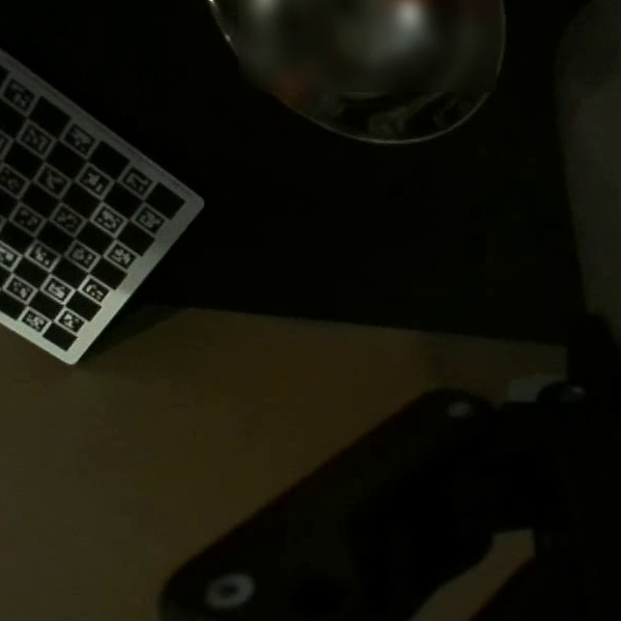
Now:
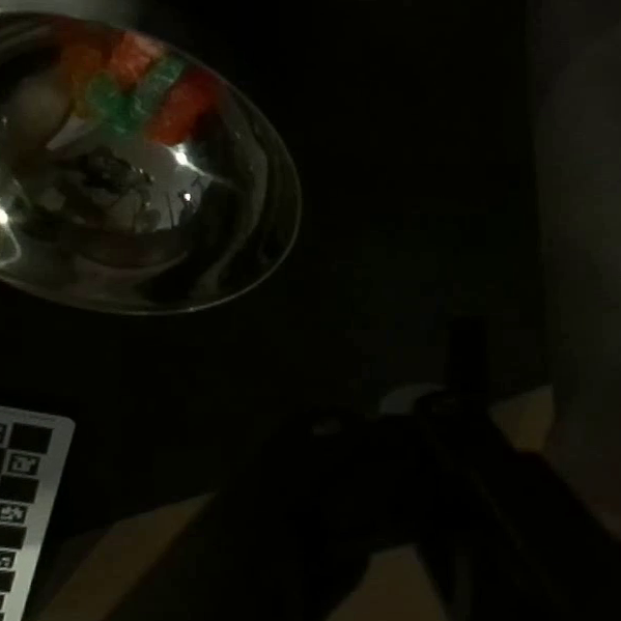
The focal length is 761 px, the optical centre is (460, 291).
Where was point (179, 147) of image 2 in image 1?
[411, 1]
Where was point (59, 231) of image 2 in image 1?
[296, 32]
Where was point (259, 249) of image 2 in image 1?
[440, 110]
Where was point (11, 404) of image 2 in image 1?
[164, 166]
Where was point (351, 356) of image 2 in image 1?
[453, 246]
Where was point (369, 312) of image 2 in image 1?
[486, 214]
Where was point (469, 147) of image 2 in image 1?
out of view
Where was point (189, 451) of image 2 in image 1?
[281, 270]
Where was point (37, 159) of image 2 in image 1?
out of view
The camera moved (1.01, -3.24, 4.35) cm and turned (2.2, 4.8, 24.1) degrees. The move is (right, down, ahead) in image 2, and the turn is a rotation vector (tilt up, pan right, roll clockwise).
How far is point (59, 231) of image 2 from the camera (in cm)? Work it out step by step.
In image 1: (296, 32)
Lens distortion: small
Without the rotation = (296, 32) rotated by (-2.2, -4.8, -24.1) degrees = (144, 161)
Shift in x = 144 - 59 = 85 px
Pixels from centre = 144 - 460 = -316 px
Depth = (focal length · move right - pixels from centre · move ahead) / shift = (761 · 1.01 - (-316) · 4.35) / 85 = (768.61 - (-1374.6)) / 85 = 2143.21 / 85 = 25.2 cm
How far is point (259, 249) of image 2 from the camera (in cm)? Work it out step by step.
In image 1: (440, 110)
Lens distortion: small
Without the rotation = (440, 110) rotated by (-2.2, -4.8, -24.1) degrees = (312, 175)
Shift in y = 175 - 249 = -74 px
Pixels from centre = 175 - 291 = -116 px
Depth = (focal length · move down - pixels from centre · move ahead) / shift = (761 · (-3.24) - (-116) · 4.35) / (-74) = (-2465.64 - (-504.6)) / (-74) = -1961.04 / (-74) = 26.5 cm
